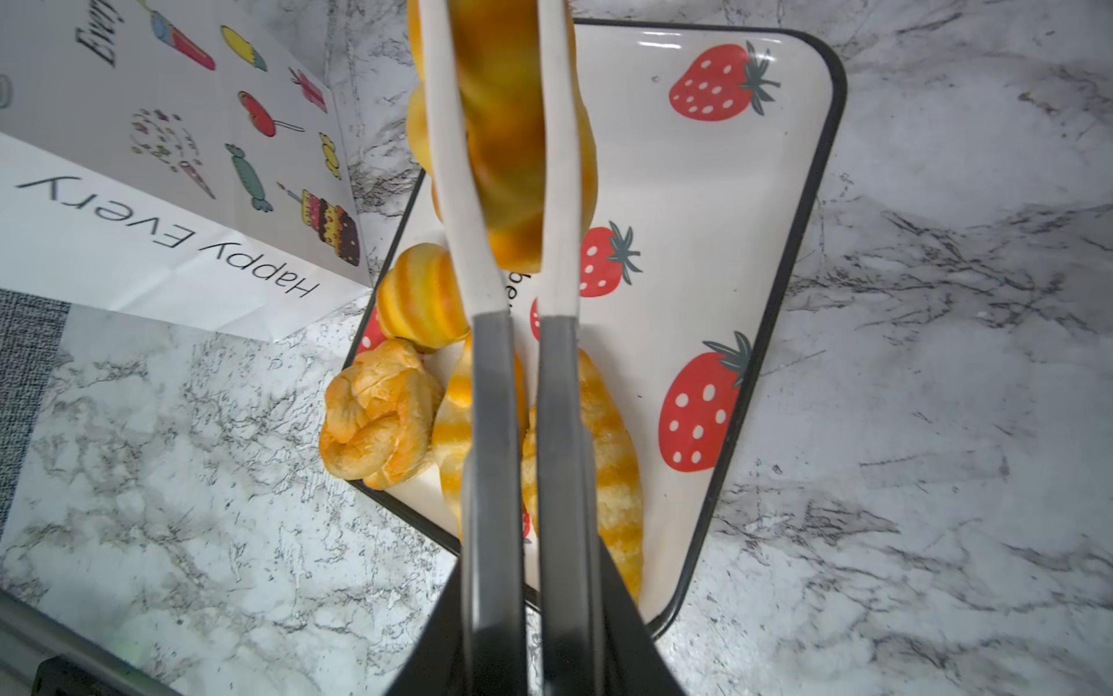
object width the golden croissant at 384,395 (centimeters): 7.1
spatial distance the striped croissant at 616,457 to the golden croissant at 384,395 (centimeters): 15.0
deeper of the golden croissant at 384,395 and the striped croissant at 616,457: golden croissant
the strawberry-printed tray depth (from camera) (centimeters): 25.6
